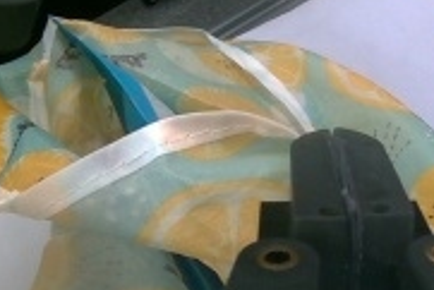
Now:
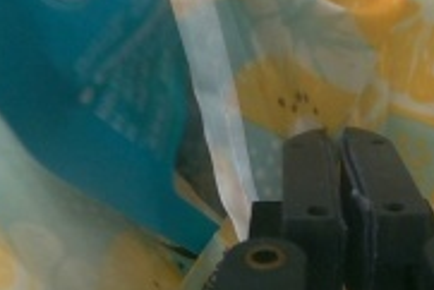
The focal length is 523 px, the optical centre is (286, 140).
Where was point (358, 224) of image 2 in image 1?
on the gripper
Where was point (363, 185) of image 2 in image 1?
on the gripper
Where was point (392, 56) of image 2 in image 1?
out of view
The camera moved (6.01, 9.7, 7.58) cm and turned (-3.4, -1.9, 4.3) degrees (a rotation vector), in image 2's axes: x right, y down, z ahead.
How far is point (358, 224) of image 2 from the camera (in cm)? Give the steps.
Match in image 1: it moves with the camera, so can't triangulate
Depth ~ 8.3 cm
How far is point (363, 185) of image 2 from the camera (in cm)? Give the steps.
Match in image 1: it moves with the camera, so can't triangulate
Depth ~ 8.7 cm
